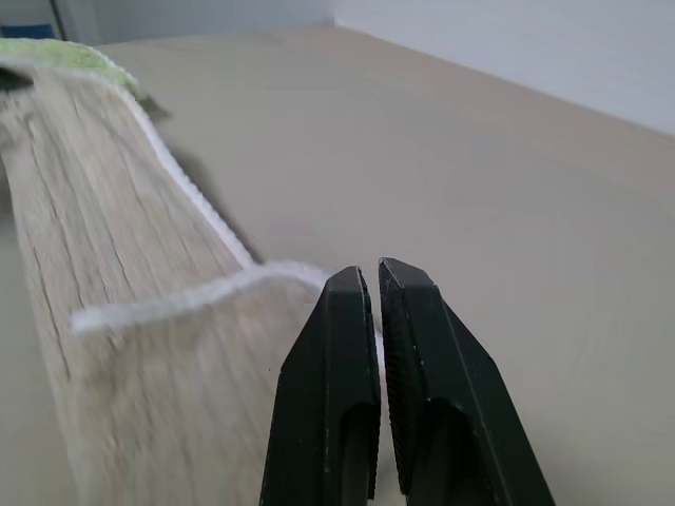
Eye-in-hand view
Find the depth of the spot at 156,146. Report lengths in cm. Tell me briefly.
34.1 centimetres.
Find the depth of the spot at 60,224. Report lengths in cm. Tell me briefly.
25.1 centimetres.
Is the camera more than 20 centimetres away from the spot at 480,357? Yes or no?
no
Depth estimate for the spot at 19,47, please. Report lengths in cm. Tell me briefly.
The spot at 19,47 sits about 42.9 centimetres away.
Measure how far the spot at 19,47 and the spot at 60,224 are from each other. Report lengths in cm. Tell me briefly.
Approximately 31.0 centimetres.
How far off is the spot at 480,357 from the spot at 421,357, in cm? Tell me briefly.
approx 1.0 centimetres
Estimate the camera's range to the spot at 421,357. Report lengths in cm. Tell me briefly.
Approximately 6.5 centimetres.
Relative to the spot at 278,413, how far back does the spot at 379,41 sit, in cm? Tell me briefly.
76.0 centimetres more distance.
